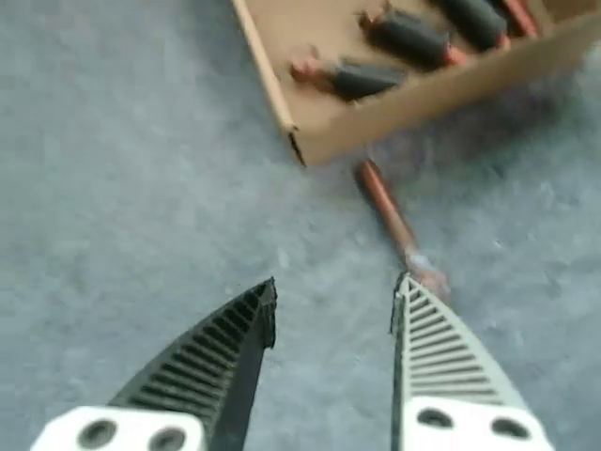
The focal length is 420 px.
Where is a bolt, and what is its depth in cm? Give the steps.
Pixel: (390, 221)
Edges: (359, 166), (443, 299)
Apparent size = √((443 − 359)² + (299 − 166)²) = 157 px
Actual size ≈ 7.6 cm
Distance from the camera = focal length × actual size / apparent size = 420 × 7.6 / 157 = 20.3 cm
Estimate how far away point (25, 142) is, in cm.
25.9
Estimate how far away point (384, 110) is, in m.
0.184
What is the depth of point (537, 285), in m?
0.192
